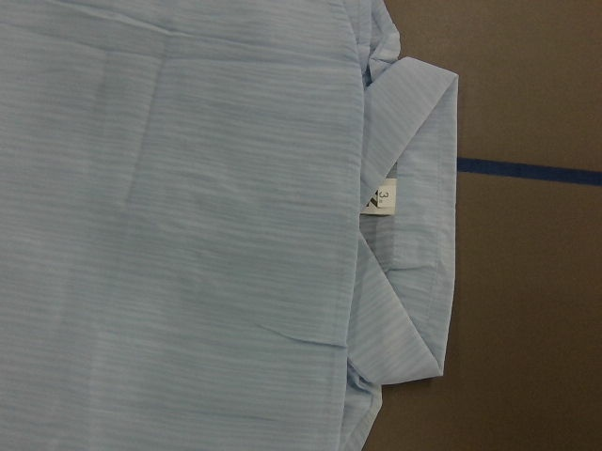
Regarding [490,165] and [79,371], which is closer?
[79,371]

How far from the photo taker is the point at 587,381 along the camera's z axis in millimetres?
274

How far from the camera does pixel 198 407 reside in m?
0.271

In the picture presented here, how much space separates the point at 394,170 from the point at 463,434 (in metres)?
0.172

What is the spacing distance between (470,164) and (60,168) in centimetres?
27.6

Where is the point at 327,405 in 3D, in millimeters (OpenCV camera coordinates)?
(16, 113, 270)

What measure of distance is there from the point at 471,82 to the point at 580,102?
0.077m

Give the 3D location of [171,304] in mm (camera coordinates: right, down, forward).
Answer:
(-84, 52, 279)

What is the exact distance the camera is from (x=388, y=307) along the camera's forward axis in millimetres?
279

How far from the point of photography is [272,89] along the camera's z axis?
0.984 feet

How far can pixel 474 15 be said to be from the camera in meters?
0.311

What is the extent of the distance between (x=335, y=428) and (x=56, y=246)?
213 mm

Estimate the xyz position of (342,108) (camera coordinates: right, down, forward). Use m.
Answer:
(0.028, -0.079, 0.297)

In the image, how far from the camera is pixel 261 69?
0.993 feet

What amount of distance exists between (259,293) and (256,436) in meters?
0.087

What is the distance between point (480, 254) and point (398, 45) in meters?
0.156

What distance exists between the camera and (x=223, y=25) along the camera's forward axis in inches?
12.15

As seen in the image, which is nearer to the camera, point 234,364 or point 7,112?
point 234,364

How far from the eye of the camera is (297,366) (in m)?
0.274

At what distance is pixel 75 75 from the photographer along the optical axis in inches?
11.87

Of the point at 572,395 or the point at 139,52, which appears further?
the point at 139,52
